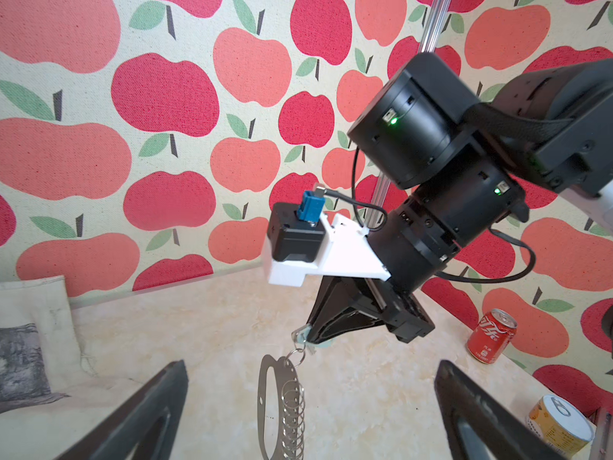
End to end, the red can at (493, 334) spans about 13 centimeters.
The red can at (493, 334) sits 59 centimeters from the camera.
